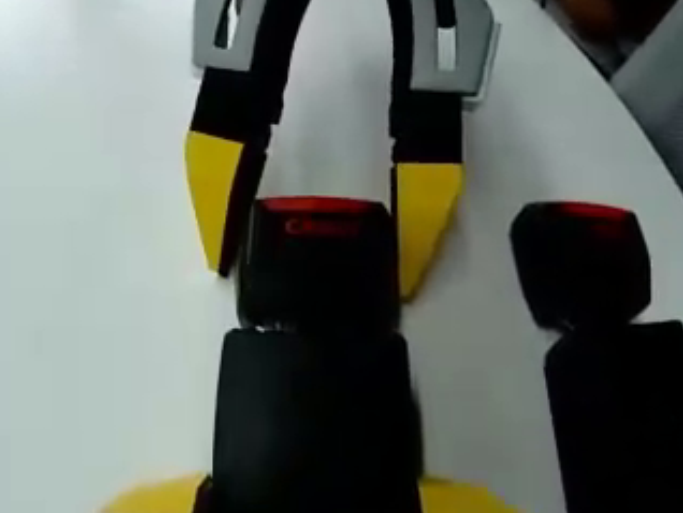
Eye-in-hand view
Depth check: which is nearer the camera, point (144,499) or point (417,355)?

Point (144,499).

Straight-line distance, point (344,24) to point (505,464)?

267 millimeters.

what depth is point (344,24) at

273 millimeters.

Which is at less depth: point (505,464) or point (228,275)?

Point (505,464).

